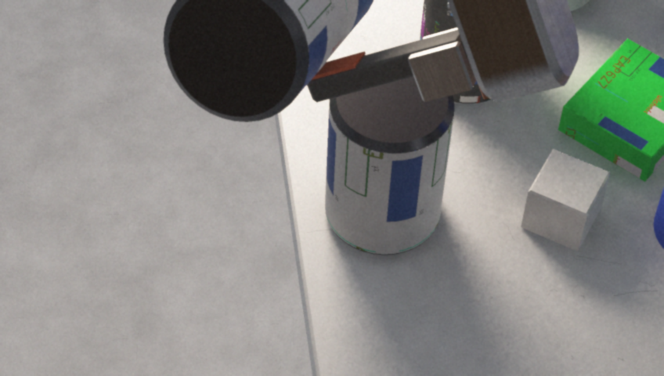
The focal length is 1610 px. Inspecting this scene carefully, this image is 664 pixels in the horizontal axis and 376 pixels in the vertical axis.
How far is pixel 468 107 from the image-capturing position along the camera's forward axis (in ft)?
3.565

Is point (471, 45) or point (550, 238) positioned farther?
point (550, 238)

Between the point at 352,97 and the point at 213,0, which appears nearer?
the point at 213,0

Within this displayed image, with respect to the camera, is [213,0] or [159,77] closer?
[213,0]

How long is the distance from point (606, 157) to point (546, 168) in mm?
72

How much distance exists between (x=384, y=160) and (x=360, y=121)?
2.7cm

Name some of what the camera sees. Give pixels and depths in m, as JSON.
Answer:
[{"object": "can", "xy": [387, 166], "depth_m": 0.935}, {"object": "box", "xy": [622, 110], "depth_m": 1.054}]

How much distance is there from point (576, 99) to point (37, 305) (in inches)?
35.79

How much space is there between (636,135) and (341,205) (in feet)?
0.670

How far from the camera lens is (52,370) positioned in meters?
1.751

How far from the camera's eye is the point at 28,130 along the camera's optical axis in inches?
76.96

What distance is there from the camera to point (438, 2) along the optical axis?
1.023 m

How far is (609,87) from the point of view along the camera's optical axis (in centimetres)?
106.7

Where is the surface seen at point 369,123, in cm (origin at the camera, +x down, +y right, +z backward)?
(-3.7, 2.2, -93.2)

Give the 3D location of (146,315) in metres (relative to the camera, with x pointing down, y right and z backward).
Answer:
(0.142, -0.208, -1.797)

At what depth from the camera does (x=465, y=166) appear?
3.463 feet

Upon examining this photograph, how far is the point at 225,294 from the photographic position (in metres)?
1.818

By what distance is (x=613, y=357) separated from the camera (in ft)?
3.180
